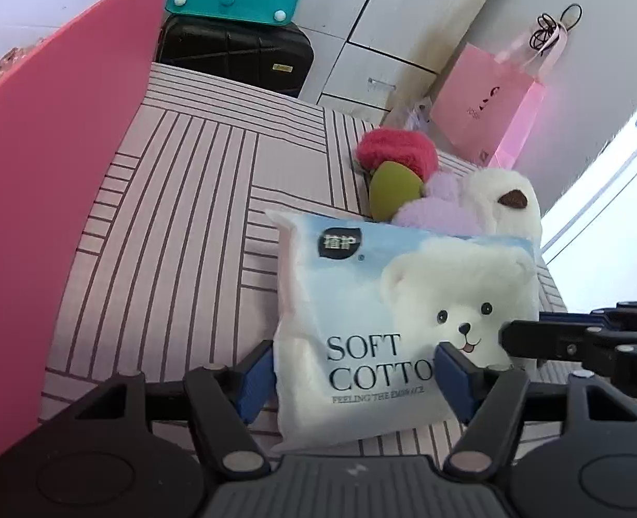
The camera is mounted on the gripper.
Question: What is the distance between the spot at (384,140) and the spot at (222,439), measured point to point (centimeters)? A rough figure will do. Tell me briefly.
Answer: The distance from the spot at (384,140) to the spot at (222,439) is 24 cm.

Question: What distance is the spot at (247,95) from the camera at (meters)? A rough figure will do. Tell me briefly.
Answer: Measured from the camera, the spot at (247,95) is 0.30 m away.

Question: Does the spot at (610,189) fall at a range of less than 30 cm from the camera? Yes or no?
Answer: no

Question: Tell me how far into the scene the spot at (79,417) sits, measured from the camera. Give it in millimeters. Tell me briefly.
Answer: The z-distance from the camera to the spot at (79,417) is 67 mm.

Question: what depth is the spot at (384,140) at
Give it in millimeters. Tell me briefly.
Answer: The camera is separated from the spot at (384,140) by 262 mm.

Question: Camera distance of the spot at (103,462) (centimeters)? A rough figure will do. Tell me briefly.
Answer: Relative to the camera, the spot at (103,462) sits at a depth of 5 cm.

